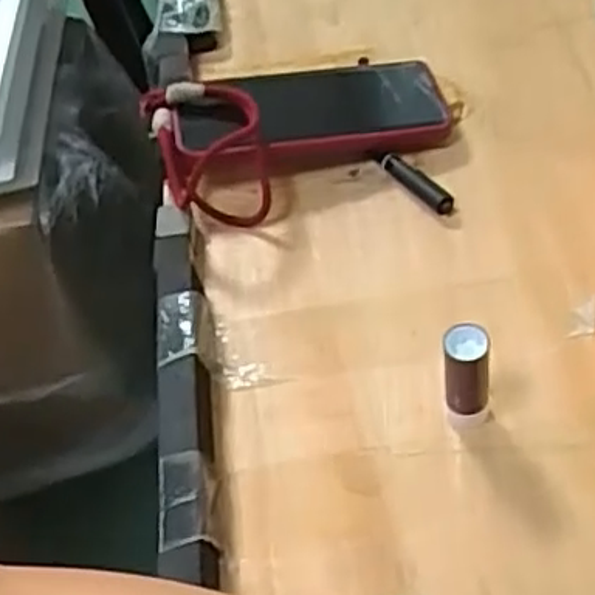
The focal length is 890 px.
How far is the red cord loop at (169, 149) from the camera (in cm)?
52.7
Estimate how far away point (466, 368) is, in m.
0.402
